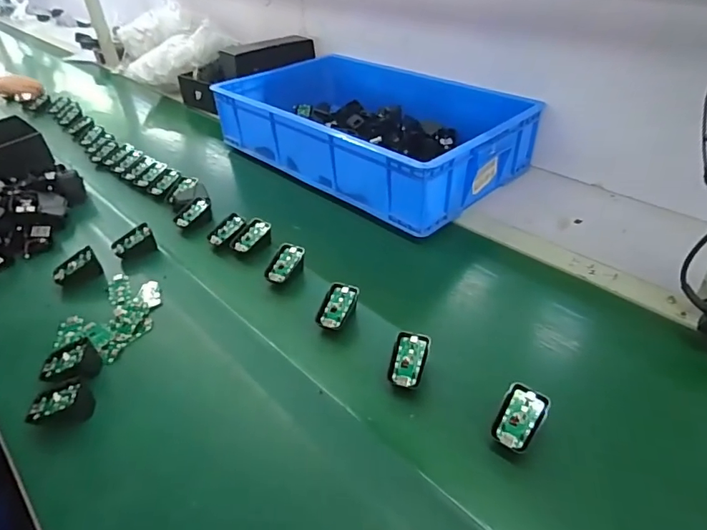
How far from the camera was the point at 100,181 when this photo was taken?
3.537ft

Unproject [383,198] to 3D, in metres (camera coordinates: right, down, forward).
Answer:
(0.054, -0.120, 0.839)

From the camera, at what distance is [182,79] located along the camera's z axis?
1408mm

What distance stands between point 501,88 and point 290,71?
1.798ft

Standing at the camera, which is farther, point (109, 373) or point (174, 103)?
point (174, 103)

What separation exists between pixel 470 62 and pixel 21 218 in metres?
0.972

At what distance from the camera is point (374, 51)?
123.9cm

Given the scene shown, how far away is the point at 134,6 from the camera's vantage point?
1.988 m

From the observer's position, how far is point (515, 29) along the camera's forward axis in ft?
3.165

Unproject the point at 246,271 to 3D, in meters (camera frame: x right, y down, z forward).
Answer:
(-0.177, 0.008, 0.806)

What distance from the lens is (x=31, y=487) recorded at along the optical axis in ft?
1.774

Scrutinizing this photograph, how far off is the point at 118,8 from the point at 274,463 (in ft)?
7.078

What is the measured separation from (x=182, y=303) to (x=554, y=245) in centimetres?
61.1

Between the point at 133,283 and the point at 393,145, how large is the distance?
0.599 m

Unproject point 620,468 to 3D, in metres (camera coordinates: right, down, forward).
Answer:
(0.468, 0.353, 0.862)

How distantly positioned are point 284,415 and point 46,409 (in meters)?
0.282

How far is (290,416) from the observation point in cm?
57.3

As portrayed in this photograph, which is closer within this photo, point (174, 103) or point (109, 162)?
point (109, 162)

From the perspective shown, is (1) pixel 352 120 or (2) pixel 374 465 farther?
(1) pixel 352 120

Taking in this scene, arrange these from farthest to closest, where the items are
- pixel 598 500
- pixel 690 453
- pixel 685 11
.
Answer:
pixel 598 500
pixel 690 453
pixel 685 11

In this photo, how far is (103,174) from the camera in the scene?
110.0 centimetres

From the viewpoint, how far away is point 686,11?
0.641 m

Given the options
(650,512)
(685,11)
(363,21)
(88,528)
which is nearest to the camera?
(88,528)
